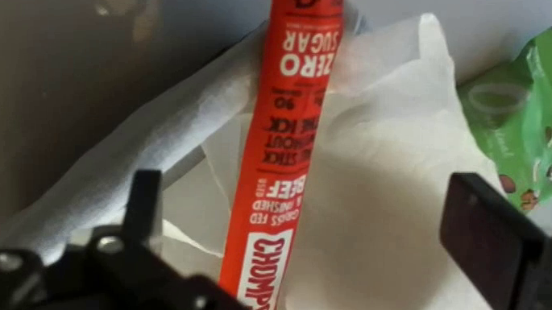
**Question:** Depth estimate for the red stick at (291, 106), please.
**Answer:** roughly 205 mm

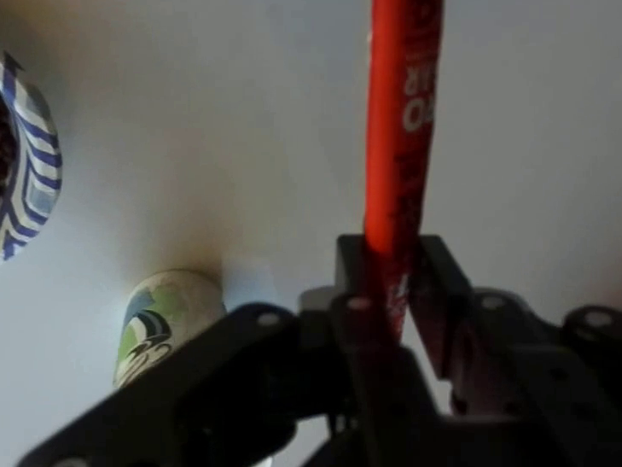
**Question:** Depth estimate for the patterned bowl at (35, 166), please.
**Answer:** roughly 261 mm

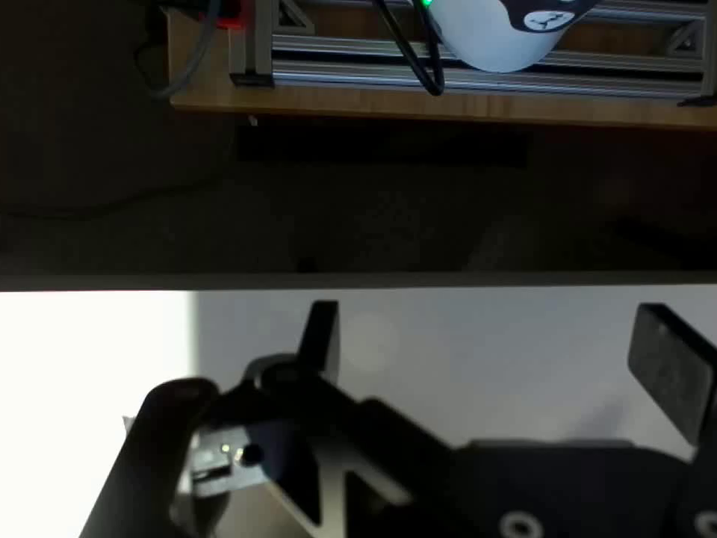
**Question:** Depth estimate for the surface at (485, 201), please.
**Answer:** roughly 1329 mm

